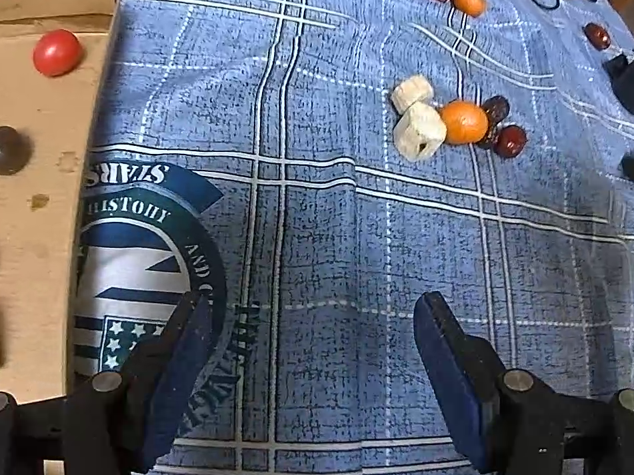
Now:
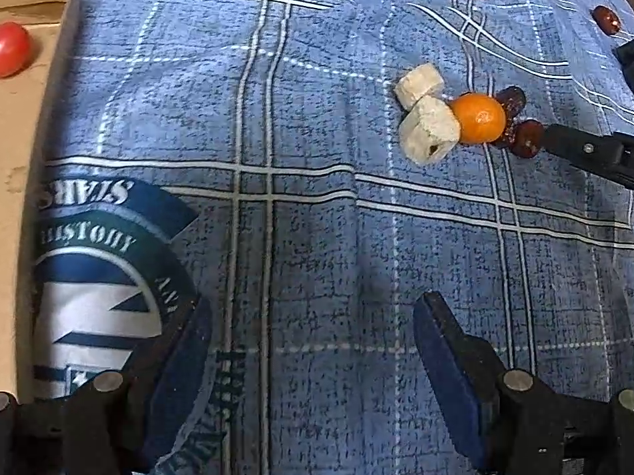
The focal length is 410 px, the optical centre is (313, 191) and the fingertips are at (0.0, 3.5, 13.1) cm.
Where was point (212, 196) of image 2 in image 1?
[235, 180]
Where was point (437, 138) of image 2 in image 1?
[425, 137]
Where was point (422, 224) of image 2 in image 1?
[412, 210]
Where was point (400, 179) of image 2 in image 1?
[394, 172]
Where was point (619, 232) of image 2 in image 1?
[598, 227]
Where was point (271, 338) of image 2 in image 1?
[280, 297]
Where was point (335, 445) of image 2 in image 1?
[332, 386]
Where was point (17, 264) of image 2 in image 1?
[66, 231]
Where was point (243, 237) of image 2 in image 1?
[260, 214]
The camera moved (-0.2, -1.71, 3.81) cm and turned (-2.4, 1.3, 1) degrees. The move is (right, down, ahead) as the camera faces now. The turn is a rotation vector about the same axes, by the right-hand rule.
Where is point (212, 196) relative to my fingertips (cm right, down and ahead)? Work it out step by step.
Match in image 1: (235, 180)
Lens distortion: small
Corrected for the turn = (235, 180) rotated by (2.4, -1.3, -1) degrees = (225, 164)
Disparity in y = 164 - 196 = -32 px
Pixels from centre = 164 - 191 = -27 px
Depth = (focal length * move down - pixels from centre * move ahead) / disparity = (410 * (-1.71) - (-27) * 3.81) / (-32) = (-701.1 - (-102.87)) / (-32) = -598.23 / (-32) = 18.7 cm
Right of the camera = (x - centre x) * depth / focal length = (212 - 313) * 18.7 / 410 = -4.6 cm
Down from the camera = (y - centre y) * depth / focal length = (196 - 191) * 18.7 / 410 = 0.2 cm
From the fingertips = (right, down, depth) - fingertips = (-4.6, 0.2, 18.7) - (0.0, 3.5, 13.1) = (-4.6, -3.3, 5.6) cm
Between the fingers? no
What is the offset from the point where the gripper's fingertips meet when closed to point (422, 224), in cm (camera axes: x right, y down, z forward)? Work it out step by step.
Match in image 1: (412, 210)
Lens distortion: small
Corrected for the turn = (412, 210) rotated by (2.4, -1.3, -1) degrees = (402, 191)
Disparity in y = 191 - 224 = -33 px
Pixels from centre = 191 - 191 = 0 px
Depth = (focal length * move down - pixels from centre * move ahead) / disparity = (410 * (-1.71) - 0 * 3.81) / (-33) = (-701.1 - 0) / (-33) = -701.1 / (-33) = 21.2 cm
Right of the camera ~ 5.8 cm
Down from the camera ~ 1.8 cm
From the fingertips = (right, down, depth) - fingertips = (5.8, 1.8, 21.2) - (0.0, 3.5, 13.1) = (5.8, -1.7, 8.1) cm
Between the fingers? no
